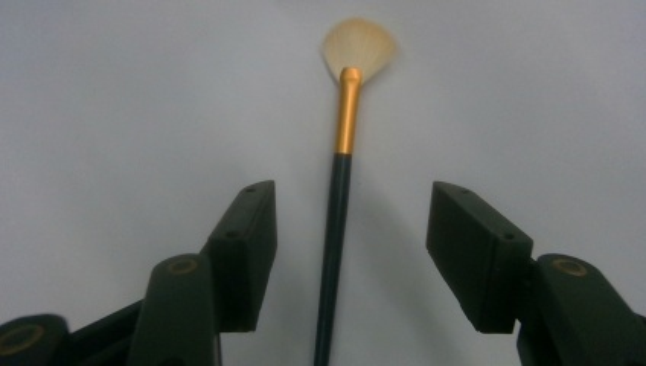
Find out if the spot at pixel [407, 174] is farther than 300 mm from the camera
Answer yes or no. no
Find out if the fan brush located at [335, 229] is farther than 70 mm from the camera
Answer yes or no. yes
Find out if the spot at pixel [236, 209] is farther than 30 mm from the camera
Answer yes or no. yes
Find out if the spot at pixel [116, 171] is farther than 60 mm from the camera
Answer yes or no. yes
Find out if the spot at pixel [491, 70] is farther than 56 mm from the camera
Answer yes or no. yes
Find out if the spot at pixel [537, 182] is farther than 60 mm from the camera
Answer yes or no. yes
